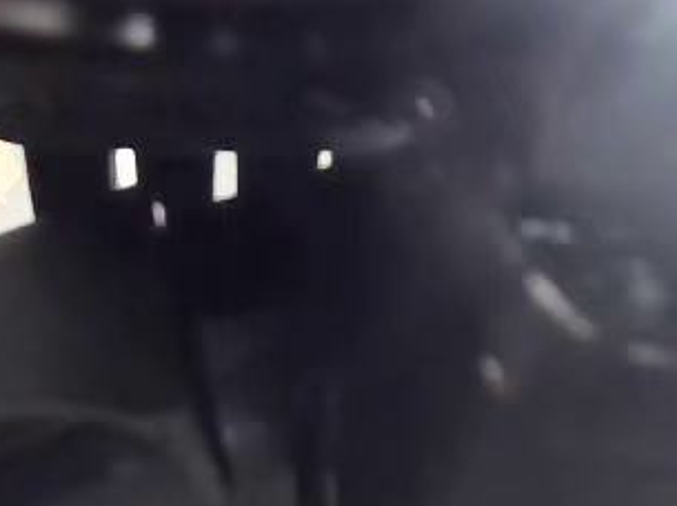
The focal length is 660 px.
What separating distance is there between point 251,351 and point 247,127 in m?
0.035

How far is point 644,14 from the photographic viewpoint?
0.052 metres

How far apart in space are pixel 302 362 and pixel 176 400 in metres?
0.016

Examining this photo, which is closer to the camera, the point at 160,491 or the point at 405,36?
the point at 405,36

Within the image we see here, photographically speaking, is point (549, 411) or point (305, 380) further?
point (305, 380)

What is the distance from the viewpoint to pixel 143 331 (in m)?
0.078

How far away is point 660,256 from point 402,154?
0.069ft

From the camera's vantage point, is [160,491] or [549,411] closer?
[549,411]

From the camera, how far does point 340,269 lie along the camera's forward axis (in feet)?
0.245

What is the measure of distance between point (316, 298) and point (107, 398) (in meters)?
0.027

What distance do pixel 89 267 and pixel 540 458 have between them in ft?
0.186

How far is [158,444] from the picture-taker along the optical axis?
78 mm

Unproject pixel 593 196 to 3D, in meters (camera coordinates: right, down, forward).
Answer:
(0.019, -0.004, 0.054)

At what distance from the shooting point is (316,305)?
7.8 centimetres

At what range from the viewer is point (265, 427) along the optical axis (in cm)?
8.0

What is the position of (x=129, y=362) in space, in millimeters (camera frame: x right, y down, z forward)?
(-25, 13, 76)

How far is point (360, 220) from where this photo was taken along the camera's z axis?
70mm

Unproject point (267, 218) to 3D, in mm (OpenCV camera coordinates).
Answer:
(-9, -4, 87)

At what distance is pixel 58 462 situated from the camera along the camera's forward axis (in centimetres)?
9.1

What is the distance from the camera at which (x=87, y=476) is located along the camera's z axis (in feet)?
0.308
